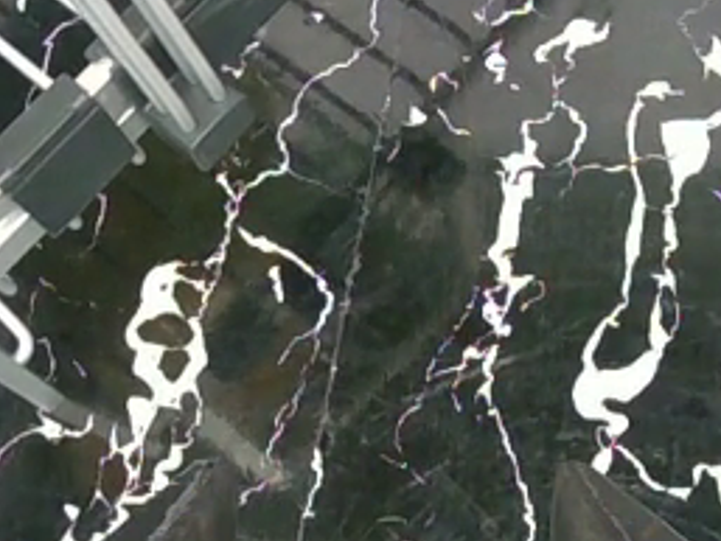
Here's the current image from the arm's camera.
The extra depth of the spot at pixel (x=419, y=388) over the spot at pixel (x=192, y=77) is forty-two millimetres.
In this image, the depth of the spot at pixel (x=537, y=379) is roughly two hundred ninety-eight millimetres.
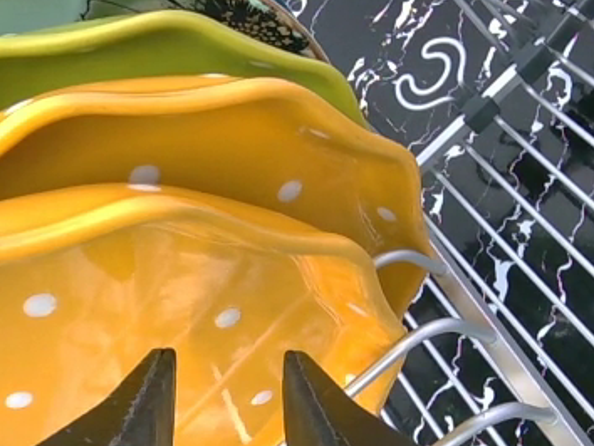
The extra depth of the spot at pixel (x=96, y=5) over the spot at pixel (x=98, y=111) is fifty-two millimetres.
In this image, the depth of the spot at pixel (x=103, y=66) is roughly one hundred sixty-one millimetres.
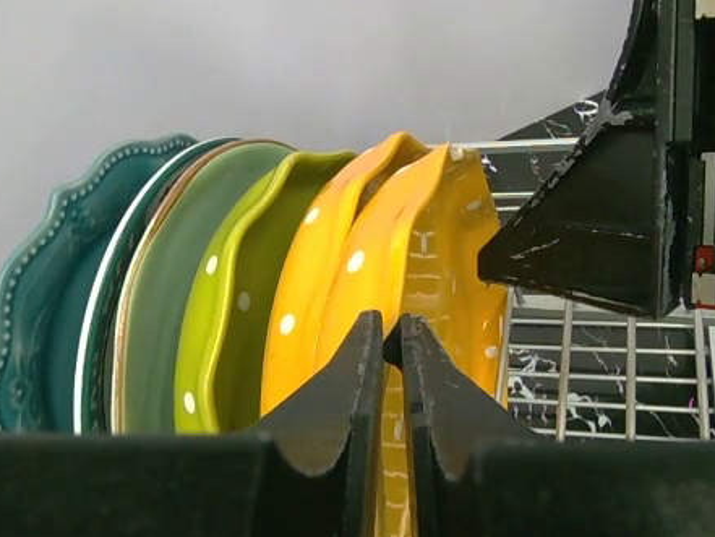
The extra depth of the spot at pixel (x=389, y=117) over the spot at pixel (x=80, y=359) is four hundred thirty-four millimetres.
In this image, the depth of the spot at pixel (x=584, y=86) is roughly six hundred ninety-eight millimetres.
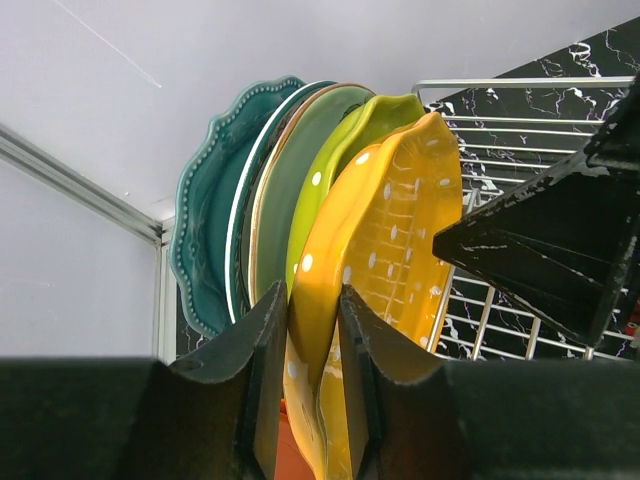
The extra depth of the spot at pixel (x=361, y=21) over the spot at pixel (x=375, y=335) is four hundred three millimetres.
In this image, the depth of the spot at pixel (x=274, y=368) is roughly ninety-six millimetres.
